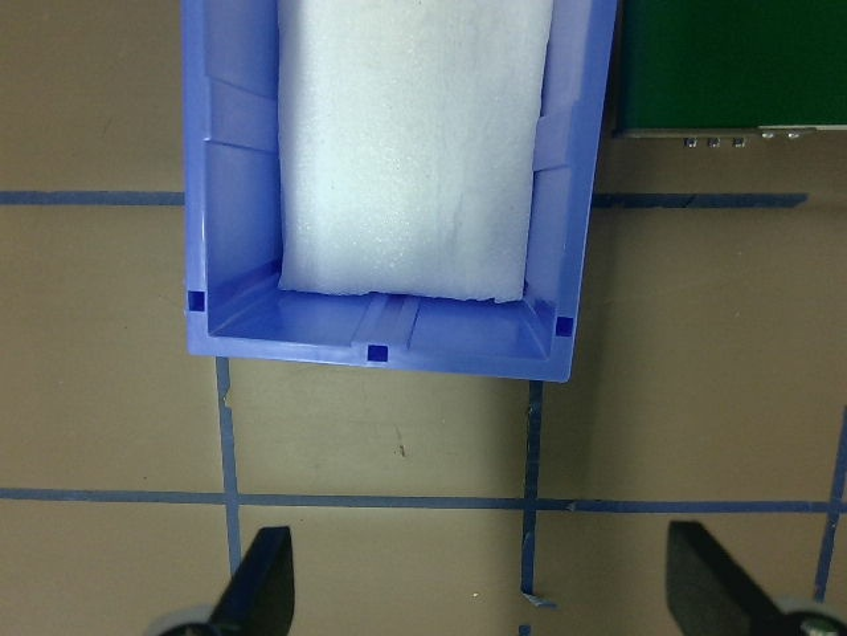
Q1. Teleop question: on the wrist feed, do I drive up or down to aim at the foam seen at (410, 98)?
A1. up

Q2. State whether the foam seen at (410, 98) appears left or right of the gripper.
A2. left

Q3. How much reach is still needed along the approach axis to get level with the foam seen at (410, 98)?
A3. about 9.5 in

